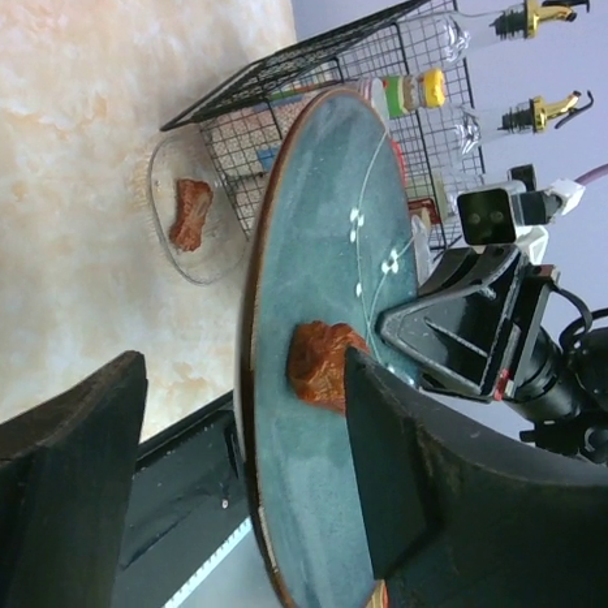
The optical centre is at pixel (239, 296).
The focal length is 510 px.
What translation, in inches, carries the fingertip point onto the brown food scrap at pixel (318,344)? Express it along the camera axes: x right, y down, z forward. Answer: (1.1, -0.1, 1.3)
